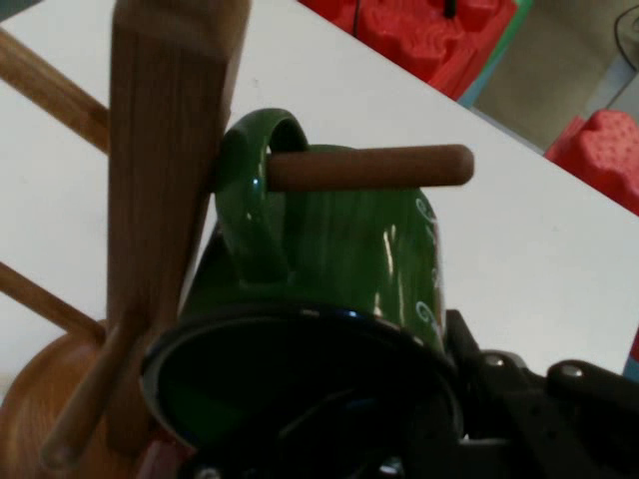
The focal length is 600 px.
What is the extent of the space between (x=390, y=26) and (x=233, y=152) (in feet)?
2.230

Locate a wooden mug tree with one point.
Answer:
(171, 150)

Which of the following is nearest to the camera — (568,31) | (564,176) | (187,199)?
(187,199)

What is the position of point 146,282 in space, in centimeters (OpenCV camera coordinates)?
(-5.0, 1.3, 17.3)

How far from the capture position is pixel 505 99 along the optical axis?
1.550 meters

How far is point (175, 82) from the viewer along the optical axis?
119 millimetres

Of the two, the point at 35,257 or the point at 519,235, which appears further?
the point at 519,235

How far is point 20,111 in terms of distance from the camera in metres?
0.489

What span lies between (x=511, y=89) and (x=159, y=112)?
5.225 feet

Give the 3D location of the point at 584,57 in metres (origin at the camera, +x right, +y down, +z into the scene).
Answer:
(0.759, -0.523, 1.752)

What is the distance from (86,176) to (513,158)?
0.396 m

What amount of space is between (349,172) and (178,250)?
0.056 meters

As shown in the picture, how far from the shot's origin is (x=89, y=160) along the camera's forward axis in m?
0.478

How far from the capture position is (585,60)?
1744mm

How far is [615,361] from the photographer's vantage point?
490 mm

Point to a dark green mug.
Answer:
(339, 250)

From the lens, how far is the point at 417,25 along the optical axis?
0.777 metres

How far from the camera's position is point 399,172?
12.8cm

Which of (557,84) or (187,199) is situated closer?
(187,199)
